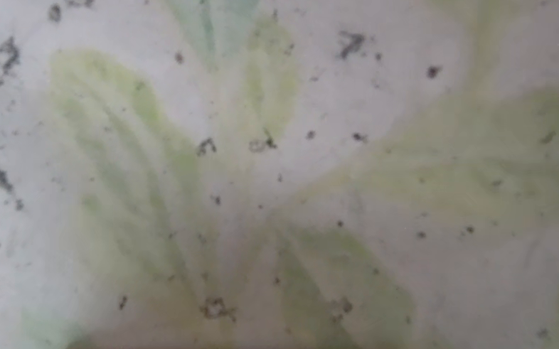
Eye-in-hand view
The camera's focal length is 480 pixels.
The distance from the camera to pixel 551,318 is 10.8 cm.
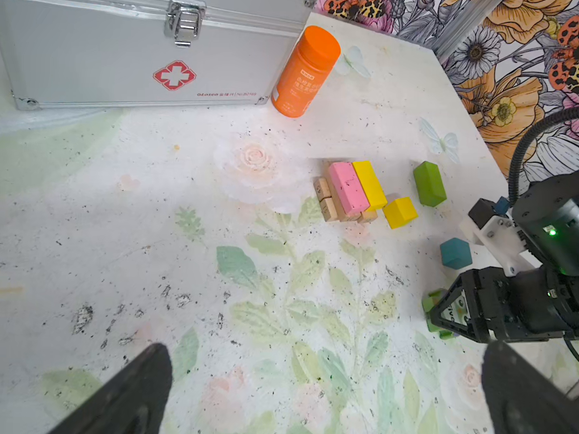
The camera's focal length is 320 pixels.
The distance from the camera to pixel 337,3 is 63.3 cm.
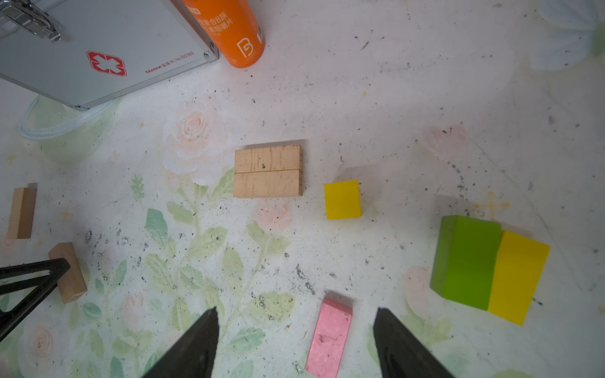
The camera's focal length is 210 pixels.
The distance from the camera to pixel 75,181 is 32.2 cm.
